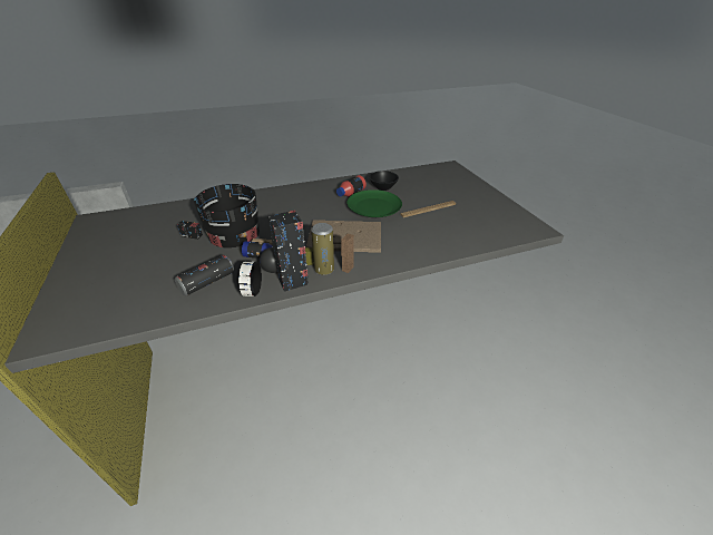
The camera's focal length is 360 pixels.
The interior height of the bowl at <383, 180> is 1.4 inches.
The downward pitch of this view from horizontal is 39°.
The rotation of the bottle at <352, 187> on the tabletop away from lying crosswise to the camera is 48°.
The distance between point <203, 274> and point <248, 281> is 5.4 inches.
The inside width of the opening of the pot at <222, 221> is 6.3 inches.
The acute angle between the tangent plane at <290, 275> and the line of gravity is 0°.
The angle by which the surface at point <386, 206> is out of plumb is 88°.
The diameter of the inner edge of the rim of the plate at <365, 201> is 7.3 inches.
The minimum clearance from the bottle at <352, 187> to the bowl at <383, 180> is 0.8 inches.
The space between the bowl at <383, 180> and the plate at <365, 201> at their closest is 0.7 inches.
